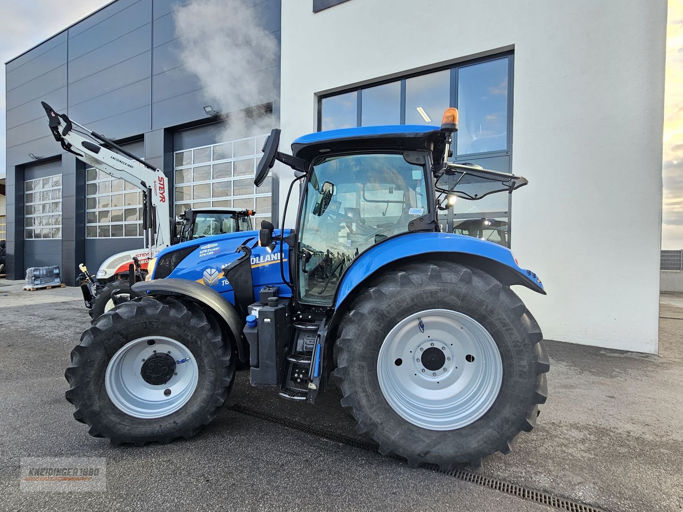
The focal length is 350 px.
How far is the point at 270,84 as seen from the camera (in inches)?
336

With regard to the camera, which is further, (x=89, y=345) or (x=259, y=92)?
(x=259, y=92)

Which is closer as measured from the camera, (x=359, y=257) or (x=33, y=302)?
(x=359, y=257)

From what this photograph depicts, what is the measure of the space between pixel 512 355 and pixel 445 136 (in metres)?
1.47

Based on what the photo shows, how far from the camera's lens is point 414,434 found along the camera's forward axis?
2.11 meters

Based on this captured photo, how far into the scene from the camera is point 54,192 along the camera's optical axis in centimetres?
1488

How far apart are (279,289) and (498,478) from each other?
197 cm

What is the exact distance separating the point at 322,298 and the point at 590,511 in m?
2.00

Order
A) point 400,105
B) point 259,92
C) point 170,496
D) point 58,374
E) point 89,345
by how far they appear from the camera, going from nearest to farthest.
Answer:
point 170,496, point 89,345, point 58,374, point 400,105, point 259,92

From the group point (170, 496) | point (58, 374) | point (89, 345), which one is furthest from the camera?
point (58, 374)

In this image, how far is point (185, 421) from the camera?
2393 mm

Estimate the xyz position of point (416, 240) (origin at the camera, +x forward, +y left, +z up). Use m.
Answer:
(2.31, -0.50, 0.10)

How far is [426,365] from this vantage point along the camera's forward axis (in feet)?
7.57

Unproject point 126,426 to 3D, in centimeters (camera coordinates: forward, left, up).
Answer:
(234, 145, -115)

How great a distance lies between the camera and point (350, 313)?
223 centimetres

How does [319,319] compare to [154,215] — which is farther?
[154,215]

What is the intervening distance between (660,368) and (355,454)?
4.26m

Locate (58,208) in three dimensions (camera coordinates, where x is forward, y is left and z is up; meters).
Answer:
(14.67, 11.98, 2.03)

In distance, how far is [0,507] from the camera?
183 cm

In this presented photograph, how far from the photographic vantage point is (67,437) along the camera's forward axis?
2514 millimetres

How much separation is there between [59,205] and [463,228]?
16451 millimetres

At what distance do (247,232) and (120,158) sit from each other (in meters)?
5.67

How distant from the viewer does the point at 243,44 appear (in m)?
8.79
